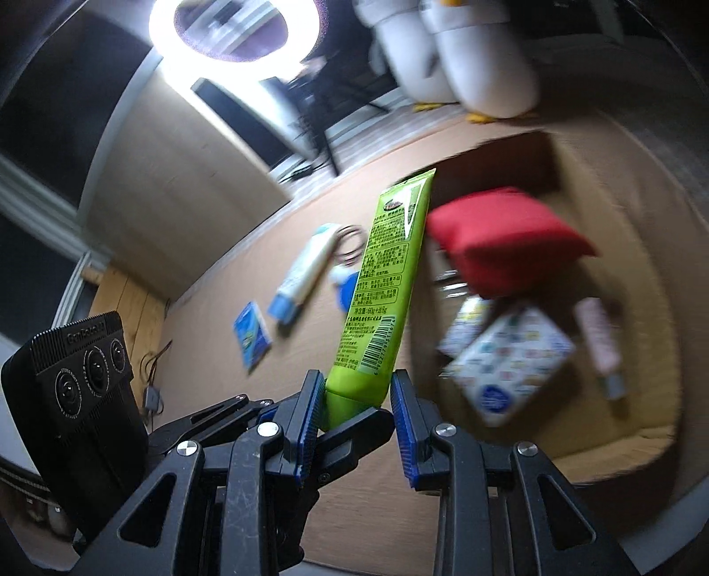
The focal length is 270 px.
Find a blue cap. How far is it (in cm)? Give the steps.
Position in the image: (282, 309)
Opposite edges: (270, 302), (294, 317)
Apparent size = sqrt((294 - 270)^2 + (317 - 302)^2) = 28 px
Actual size ≈ 3.7 cm
Distance from the camera = focal length * actual size / apparent size = 270 * 3.7 / 28 = 35.7 cm
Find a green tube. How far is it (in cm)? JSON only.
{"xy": [360, 375], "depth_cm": 10.6}
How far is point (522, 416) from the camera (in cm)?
15.9
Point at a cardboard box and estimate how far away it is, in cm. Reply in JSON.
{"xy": [577, 410], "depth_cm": 13.5}
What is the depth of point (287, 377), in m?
0.318
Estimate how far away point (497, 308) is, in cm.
19.7
